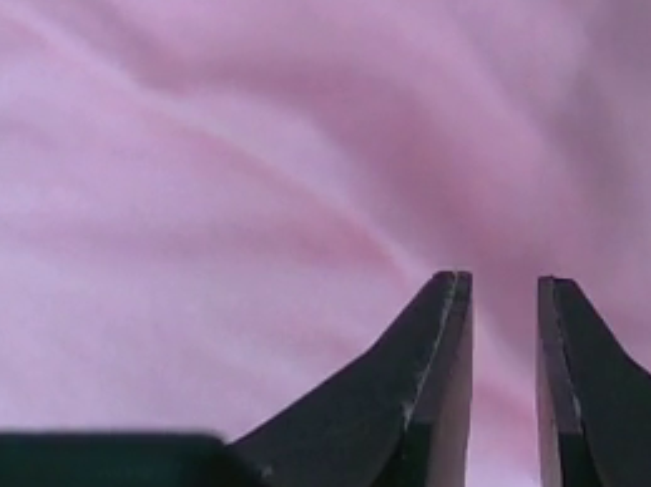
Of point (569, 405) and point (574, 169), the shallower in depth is point (569, 405).
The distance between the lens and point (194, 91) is 23 centimeters.
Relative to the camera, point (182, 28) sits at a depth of 23 centimeters.
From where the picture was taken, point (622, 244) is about 21 centimeters away.
